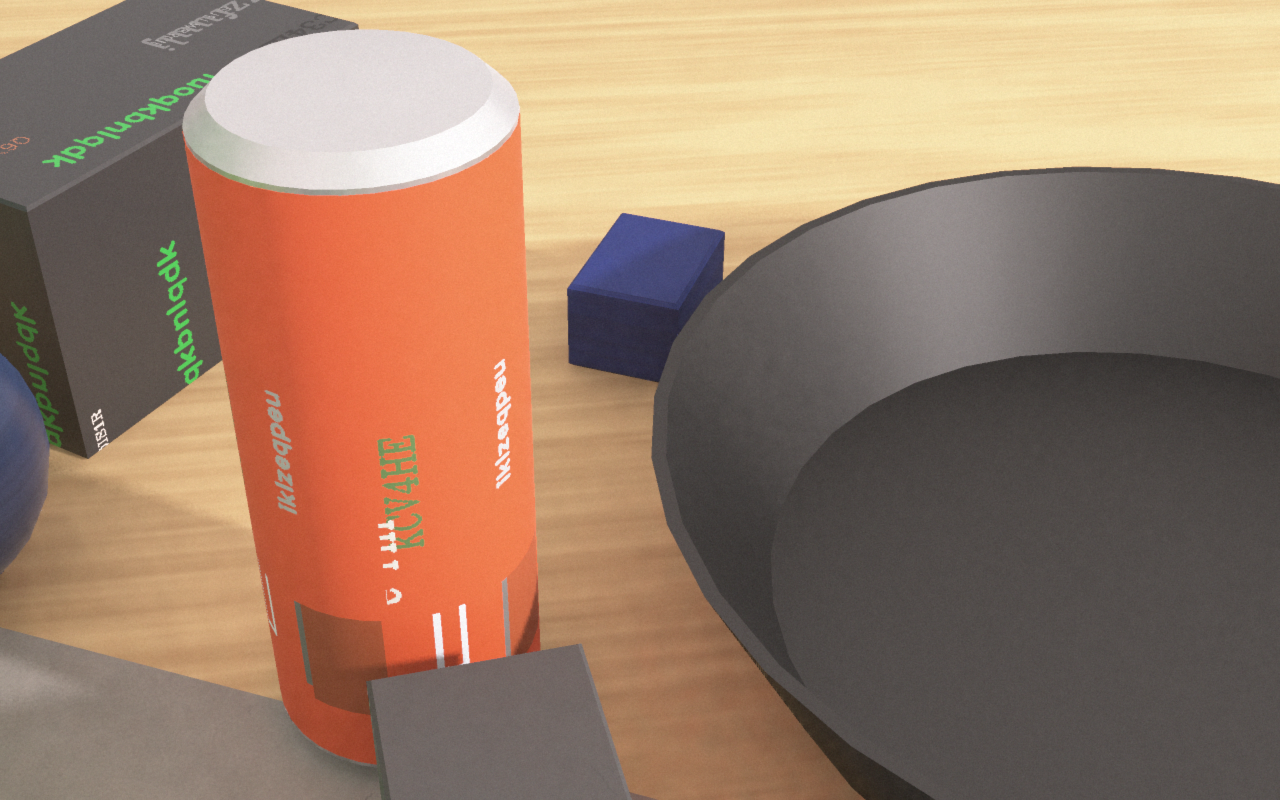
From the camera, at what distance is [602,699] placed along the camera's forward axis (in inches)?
12.96

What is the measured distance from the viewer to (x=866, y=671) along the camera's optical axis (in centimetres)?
33.0

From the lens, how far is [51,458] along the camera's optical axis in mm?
392

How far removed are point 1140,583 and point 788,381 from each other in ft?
0.305

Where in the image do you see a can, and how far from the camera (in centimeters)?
(373, 357), 25.1 centimeters

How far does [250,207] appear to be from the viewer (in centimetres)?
23.9

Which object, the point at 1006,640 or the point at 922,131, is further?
the point at 922,131

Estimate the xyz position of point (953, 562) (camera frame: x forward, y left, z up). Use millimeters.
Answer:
(357, -70, -36)

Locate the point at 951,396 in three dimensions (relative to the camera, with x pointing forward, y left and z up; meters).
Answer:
(0.409, -0.080, 0.001)

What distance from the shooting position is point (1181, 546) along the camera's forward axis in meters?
0.362

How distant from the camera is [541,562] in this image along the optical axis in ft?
1.191

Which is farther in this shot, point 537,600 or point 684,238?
point 684,238

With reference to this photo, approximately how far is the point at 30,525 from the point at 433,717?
0.122m

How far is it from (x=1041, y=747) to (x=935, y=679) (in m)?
0.026

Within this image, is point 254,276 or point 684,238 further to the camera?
point 684,238

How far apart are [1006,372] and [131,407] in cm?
22.4

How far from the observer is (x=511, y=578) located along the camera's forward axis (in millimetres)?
296

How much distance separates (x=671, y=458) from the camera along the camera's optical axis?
1.061 feet
